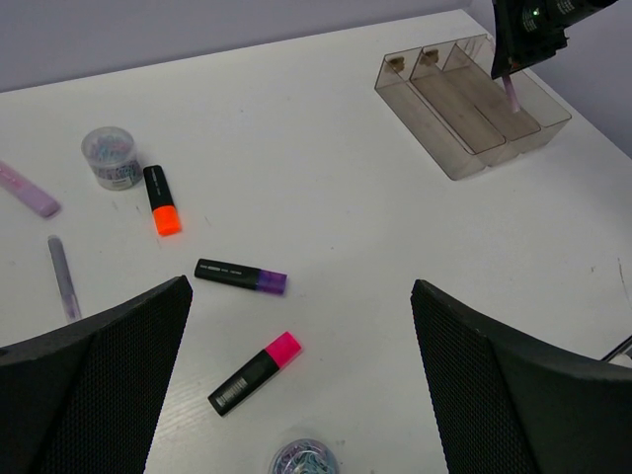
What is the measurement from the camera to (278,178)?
0.541m

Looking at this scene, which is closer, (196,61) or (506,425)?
(506,425)

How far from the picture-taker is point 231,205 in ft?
1.661

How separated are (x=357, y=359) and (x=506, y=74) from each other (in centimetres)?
44.9

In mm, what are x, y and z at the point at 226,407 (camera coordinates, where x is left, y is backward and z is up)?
(86, -377, -165)

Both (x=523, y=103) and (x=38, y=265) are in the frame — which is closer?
(x=38, y=265)

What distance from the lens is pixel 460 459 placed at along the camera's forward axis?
99mm

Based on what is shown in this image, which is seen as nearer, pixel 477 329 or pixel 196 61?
pixel 477 329

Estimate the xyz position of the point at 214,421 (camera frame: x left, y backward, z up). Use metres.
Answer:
(0.098, -0.379, -0.179)

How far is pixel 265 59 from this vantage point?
665 mm

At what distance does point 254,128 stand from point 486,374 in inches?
21.62

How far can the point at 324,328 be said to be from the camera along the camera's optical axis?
444 mm

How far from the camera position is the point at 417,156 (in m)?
0.607

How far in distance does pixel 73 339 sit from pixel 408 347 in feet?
1.344

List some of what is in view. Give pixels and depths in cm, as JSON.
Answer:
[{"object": "pink-ended highlighter", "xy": [255, 371], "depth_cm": 39.5}, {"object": "pale pink block", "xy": [28, 190], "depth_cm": 45.6}, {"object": "grey stick", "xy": [64, 276], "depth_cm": 42.2}, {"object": "bins", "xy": [464, 109], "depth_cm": 68.5}]

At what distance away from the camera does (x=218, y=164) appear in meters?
0.537

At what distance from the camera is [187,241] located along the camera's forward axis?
0.471 m

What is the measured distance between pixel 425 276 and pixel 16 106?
60.5cm
